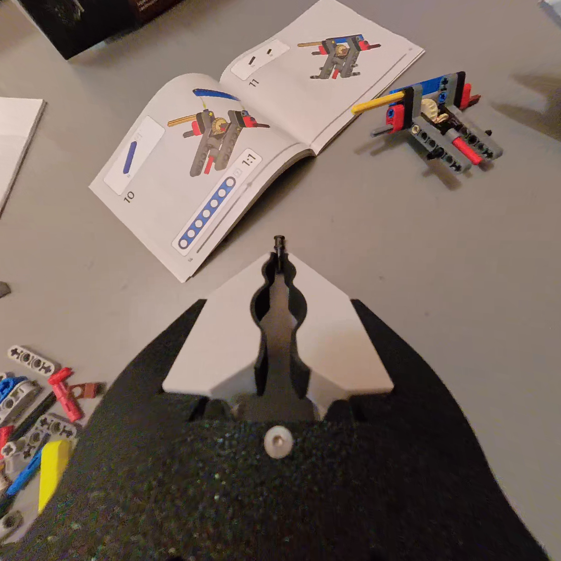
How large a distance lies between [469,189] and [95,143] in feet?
0.902

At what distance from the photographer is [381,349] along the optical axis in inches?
2.98

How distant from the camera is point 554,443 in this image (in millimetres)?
126

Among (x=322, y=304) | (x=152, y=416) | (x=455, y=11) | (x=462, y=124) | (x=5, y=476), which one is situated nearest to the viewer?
(x=152, y=416)

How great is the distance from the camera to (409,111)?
0.156 metres

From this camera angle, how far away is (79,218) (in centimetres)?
16.3

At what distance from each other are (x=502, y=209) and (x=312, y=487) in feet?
0.671

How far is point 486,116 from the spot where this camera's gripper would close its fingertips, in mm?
192

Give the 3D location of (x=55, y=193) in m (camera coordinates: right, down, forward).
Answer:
(-0.161, -0.062, 0.169)

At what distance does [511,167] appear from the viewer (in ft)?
0.549

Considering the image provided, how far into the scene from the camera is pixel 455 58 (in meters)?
0.192

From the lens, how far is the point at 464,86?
168 millimetres

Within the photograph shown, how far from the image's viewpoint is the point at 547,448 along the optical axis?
0.411ft

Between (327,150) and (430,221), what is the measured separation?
0.088m

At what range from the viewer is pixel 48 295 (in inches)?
5.93

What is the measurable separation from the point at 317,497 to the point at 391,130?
0.194 meters

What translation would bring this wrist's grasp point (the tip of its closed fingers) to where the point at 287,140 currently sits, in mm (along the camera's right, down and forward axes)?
(5, -77, 1)

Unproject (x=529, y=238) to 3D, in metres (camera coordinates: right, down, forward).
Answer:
(0.163, -0.027, 0.154)

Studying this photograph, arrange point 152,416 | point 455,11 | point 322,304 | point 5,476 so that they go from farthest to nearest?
point 455,11 → point 5,476 → point 322,304 → point 152,416

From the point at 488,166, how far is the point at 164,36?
0.283 metres

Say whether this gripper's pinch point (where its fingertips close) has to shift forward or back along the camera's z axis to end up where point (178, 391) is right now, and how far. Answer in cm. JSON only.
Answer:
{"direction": "back", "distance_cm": 8.9}

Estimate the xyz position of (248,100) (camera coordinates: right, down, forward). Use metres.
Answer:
(-0.025, -0.140, 0.183)

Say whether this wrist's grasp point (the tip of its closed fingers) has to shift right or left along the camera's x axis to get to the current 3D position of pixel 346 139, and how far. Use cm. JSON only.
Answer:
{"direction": "right", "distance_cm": 4.9}

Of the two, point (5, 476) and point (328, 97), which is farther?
point (328, 97)

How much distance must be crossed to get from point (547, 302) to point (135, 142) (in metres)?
0.285

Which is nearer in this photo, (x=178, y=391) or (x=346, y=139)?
(x=178, y=391)
